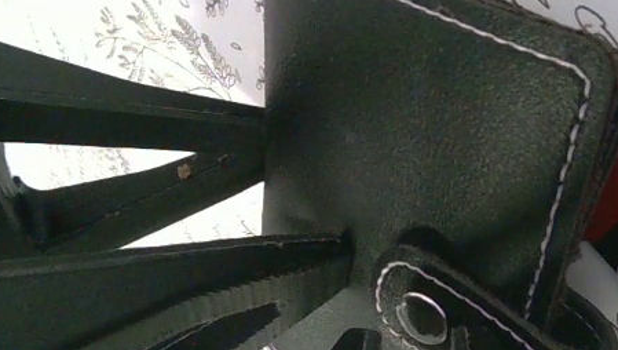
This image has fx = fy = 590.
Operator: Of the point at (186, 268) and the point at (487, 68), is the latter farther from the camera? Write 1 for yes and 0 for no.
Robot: 0
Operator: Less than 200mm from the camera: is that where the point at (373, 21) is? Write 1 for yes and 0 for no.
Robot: 1
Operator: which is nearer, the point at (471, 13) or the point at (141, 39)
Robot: The point at (471, 13)
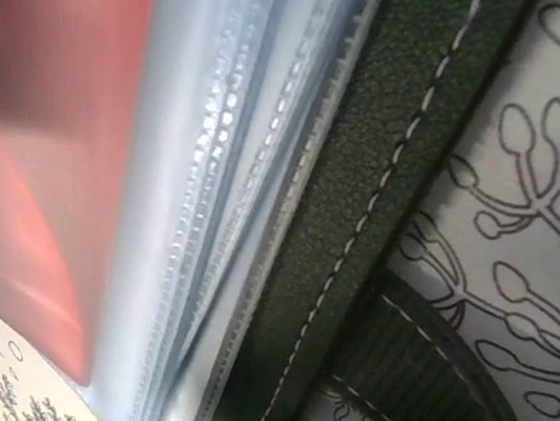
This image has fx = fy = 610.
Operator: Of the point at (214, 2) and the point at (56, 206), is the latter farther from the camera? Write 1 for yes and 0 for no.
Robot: 1
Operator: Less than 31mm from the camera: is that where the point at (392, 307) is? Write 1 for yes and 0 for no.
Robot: 0
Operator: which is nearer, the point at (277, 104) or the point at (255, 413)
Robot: The point at (277, 104)
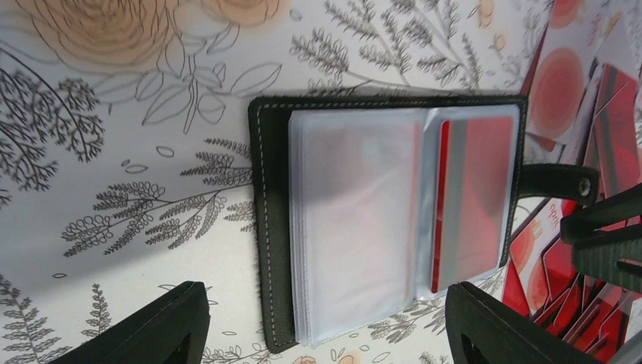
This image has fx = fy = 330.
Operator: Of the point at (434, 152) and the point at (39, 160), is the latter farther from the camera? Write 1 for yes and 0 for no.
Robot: 0
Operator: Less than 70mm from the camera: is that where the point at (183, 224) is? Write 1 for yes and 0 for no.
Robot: 0
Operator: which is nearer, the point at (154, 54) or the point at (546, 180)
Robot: The point at (154, 54)
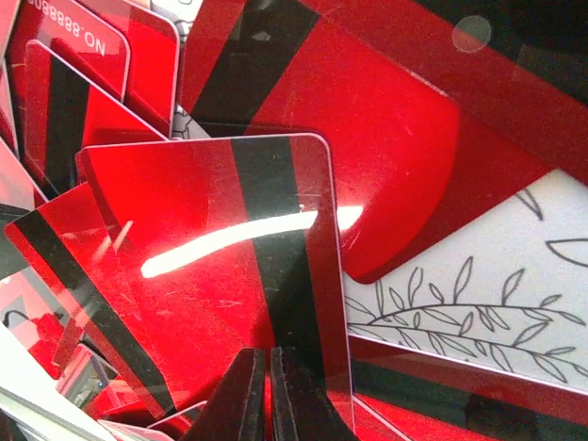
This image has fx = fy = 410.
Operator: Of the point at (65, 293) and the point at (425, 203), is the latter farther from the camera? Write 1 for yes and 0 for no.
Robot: 0
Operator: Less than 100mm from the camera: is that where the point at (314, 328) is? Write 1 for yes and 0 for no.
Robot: 1
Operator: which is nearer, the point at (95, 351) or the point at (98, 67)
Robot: The point at (98, 67)
